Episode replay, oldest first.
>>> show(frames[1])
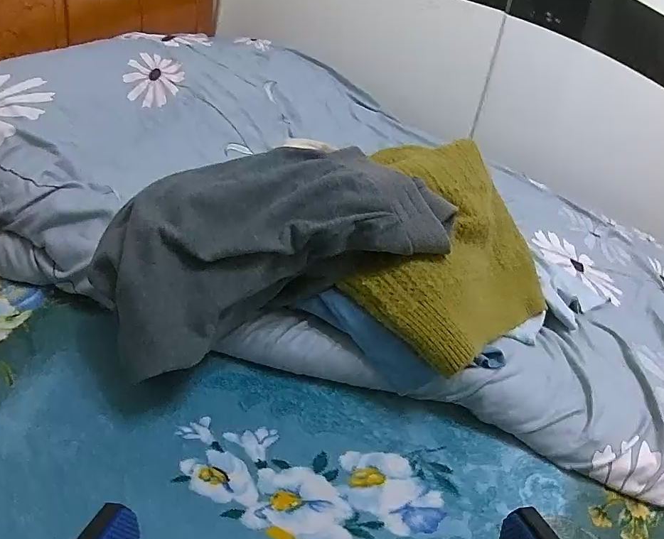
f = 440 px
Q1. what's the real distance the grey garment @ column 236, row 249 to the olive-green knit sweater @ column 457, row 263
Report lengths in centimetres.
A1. 22.0

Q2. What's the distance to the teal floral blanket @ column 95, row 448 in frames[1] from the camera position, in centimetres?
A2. 31.7

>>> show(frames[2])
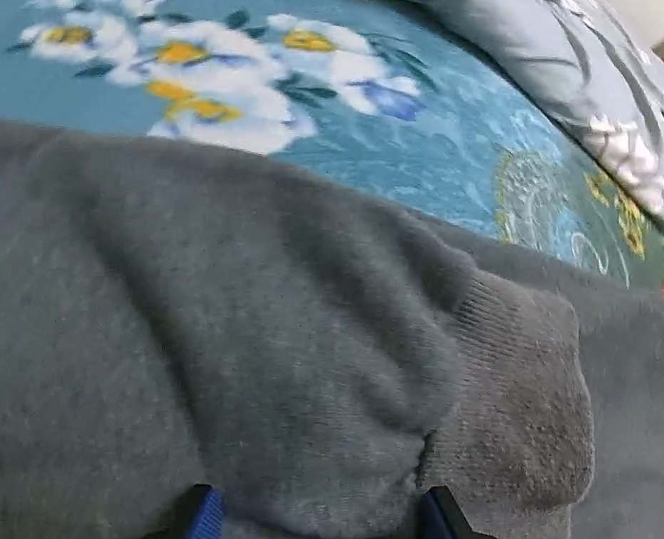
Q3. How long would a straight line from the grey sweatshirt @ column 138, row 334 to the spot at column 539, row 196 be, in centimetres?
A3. 22.7

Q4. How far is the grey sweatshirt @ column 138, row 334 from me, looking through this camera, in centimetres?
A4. 10.5

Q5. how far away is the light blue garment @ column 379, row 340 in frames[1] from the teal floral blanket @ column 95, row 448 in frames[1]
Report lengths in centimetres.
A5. 27.7

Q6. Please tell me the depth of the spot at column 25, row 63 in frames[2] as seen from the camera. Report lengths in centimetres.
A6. 13.5

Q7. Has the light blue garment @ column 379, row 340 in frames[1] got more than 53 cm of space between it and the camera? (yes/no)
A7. No.

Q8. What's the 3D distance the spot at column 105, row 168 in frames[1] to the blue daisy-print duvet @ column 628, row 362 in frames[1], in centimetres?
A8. 79.5

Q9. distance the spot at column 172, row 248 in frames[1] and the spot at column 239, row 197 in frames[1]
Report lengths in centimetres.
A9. 7.5

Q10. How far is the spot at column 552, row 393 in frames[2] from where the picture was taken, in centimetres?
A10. 12.0

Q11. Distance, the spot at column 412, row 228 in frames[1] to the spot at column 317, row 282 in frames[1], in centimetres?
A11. 10.4

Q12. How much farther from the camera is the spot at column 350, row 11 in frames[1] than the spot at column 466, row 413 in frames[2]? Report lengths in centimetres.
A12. 129.7

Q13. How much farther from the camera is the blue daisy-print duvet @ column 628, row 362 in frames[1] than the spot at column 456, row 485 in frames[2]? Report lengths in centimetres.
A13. 36.4

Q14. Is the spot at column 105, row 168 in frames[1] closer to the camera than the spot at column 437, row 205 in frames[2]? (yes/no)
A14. No.

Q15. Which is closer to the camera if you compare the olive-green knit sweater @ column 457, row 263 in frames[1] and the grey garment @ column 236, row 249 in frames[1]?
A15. grey garment

